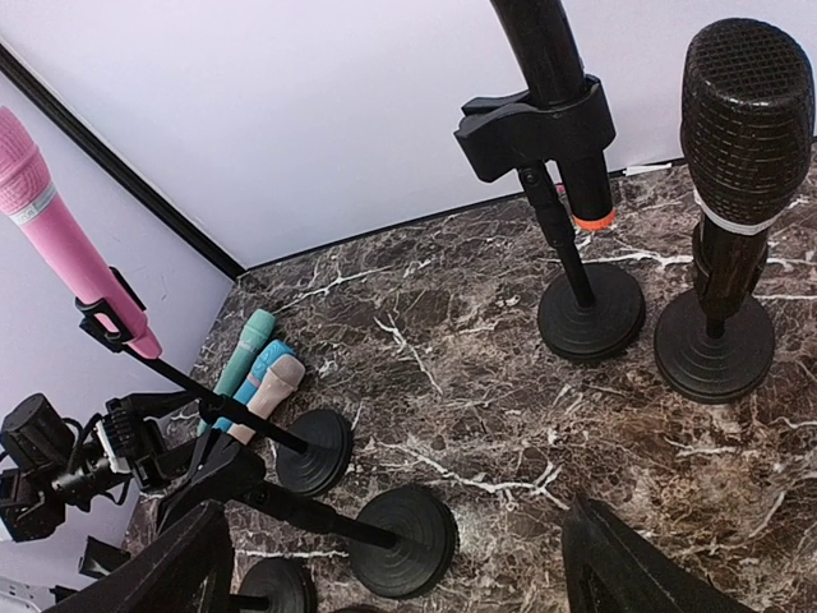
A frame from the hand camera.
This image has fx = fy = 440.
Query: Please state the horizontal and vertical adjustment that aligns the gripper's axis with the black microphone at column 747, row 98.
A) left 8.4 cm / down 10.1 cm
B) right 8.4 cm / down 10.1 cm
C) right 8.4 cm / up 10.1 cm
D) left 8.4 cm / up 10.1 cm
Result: C)
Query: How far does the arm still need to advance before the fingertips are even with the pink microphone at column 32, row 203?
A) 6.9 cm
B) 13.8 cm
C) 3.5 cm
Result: B)
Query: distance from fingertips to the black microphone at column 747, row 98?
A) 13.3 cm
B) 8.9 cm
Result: A)
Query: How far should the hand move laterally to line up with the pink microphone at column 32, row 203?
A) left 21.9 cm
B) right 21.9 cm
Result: A)
